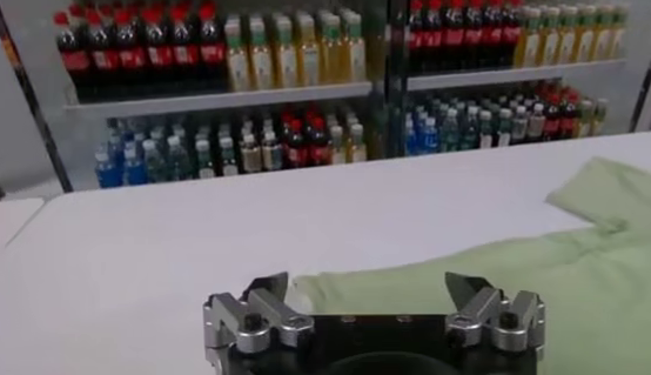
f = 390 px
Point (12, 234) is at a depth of 44.0 centimetres.
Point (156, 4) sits 122.3 centimetres from the camera.
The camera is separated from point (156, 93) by 114.5 centimetres.
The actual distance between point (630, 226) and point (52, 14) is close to 141.8 centimetres.
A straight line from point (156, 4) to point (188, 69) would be 27.7 centimetres long.
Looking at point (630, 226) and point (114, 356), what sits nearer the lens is point (114, 356).
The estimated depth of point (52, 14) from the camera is 112.1 centimetres.
